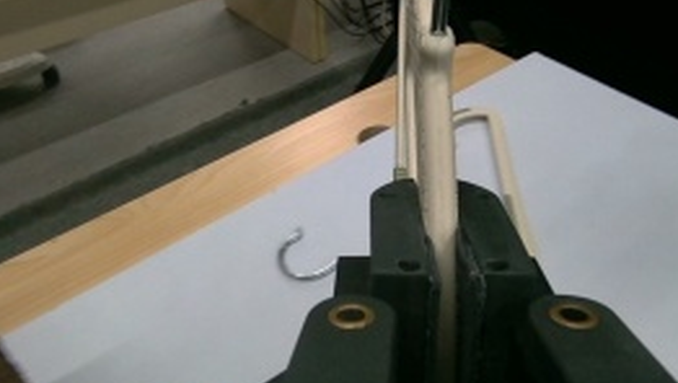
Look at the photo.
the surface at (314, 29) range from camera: 181.7 centimeters
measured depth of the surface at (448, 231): 8.9 centimeters
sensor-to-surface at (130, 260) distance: 49.6 centimeters
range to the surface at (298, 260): 46.2 centimeters
